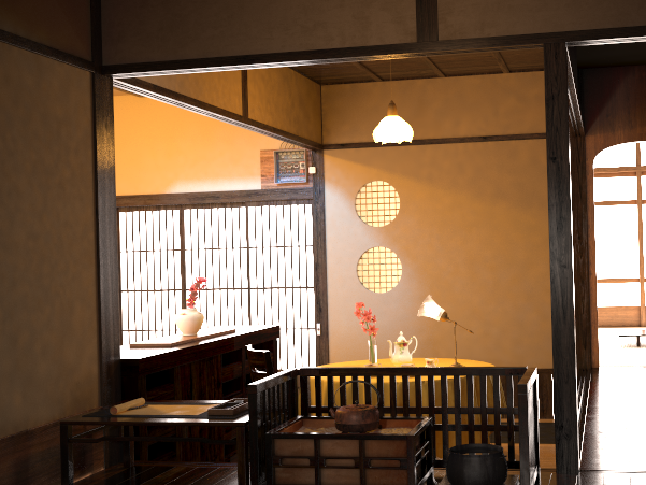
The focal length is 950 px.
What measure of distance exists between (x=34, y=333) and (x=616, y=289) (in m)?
13.2

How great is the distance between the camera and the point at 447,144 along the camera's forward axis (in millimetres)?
8414

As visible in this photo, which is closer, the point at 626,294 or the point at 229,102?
the point at 229,102

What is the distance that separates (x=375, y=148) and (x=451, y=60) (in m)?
1.21

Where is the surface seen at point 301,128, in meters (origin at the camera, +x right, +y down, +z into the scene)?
(-0.18, -0.97, 8.18)

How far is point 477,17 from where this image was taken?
4.47 m

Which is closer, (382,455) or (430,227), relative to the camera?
(382,455)

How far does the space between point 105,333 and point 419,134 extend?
4273 millimetres

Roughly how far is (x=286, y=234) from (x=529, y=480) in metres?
7.19

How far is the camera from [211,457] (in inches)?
235

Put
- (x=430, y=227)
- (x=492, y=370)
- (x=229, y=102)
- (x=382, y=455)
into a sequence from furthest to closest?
(x=430, y=227) > (x=229, y=102) > (x=492, y=370) > (x=382, y=455)

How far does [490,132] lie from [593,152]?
0.91 m

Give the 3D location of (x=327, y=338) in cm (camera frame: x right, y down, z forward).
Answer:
(4, 87, 872)

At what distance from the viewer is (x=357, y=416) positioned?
4063 millimetres

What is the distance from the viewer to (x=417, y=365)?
6.64 meters

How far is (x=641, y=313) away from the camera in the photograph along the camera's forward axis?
11870mm

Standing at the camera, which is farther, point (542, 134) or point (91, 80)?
point (542, 134)

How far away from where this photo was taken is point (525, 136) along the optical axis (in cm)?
821

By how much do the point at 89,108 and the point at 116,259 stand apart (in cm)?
79

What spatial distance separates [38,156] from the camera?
4.48 metres

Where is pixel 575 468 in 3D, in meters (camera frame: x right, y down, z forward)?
(1.17, 1.04, 4.32)

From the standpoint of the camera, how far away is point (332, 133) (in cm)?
872

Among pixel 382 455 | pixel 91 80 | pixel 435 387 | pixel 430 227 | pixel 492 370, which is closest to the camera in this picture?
pixel 382 455
